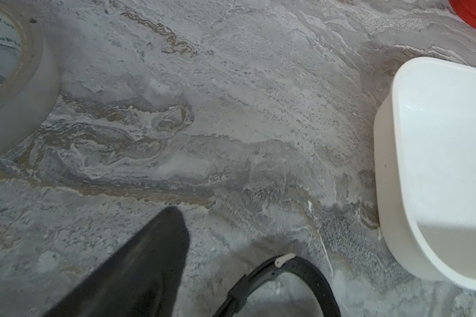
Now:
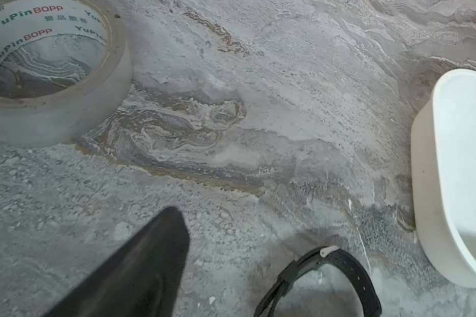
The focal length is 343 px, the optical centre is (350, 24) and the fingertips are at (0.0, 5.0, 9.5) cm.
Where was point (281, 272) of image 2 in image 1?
[231, 288]
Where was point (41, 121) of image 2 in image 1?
out of view
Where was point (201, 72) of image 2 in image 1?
[141, 77]
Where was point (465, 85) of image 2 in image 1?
[426, 73]
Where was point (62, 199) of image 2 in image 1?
out of view
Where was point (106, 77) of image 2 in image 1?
[18, 90]
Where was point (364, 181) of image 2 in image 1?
[325, 180]
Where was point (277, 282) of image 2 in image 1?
[227, 300]
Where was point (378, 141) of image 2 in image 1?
[340, 137]
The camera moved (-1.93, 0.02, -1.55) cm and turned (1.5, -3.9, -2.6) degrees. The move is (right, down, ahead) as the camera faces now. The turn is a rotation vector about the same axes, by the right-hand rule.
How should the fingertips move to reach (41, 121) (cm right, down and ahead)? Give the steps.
In image 1: out of view, so can't triangulate
Depth ≈ 20.3 cm
Right of the camera ≈ -18.3 cm
Down from the camera ≈ 5.4 cm
Offset = (right, down, depth) − fingertips = (-18.3, 5.4, 20.3) − (0.0, 5.0, 9.5) = (-18.3, 0.4, 10.8) cm
Between the fingers? no
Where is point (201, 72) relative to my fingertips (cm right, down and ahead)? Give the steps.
In image 1: (141, 77)
Lens distortion: small
Without the rotation = (141, 77) rotated by (-1.5, 3.9, 2.6) degrees = (169, 75)
Disparity in x = 169 − 201 = -32 px
Pixels from centre = 169 − 350 = -181 px
Depth = (focal length × move right − pixels from centre × move ahead) / disparity = (343 × (-1.93) − (-181) × (-1.55)) / (-32) = (-661.99 − 280.55) / (-32) = -942.54 / (-32) = 29.5 cm
Right of the camera ≈ -12.8 cm
Down from the camera ≈ 3.9 cm
Offset = (right, down, depth) − fingertips = (-12.8, 3.9, 29.5) − (0.0, 5.0, 9.5) = (-12.8, -1.1, 20.0) cm
Between the fingers? no
